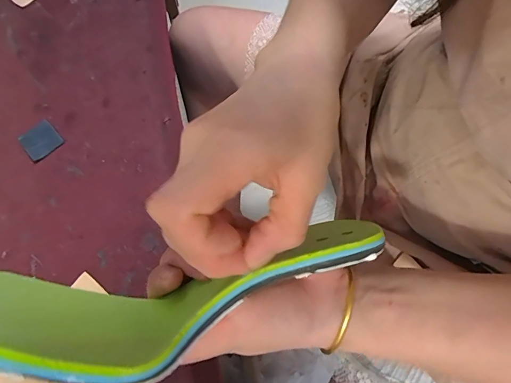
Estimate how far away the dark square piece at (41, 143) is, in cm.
33.7
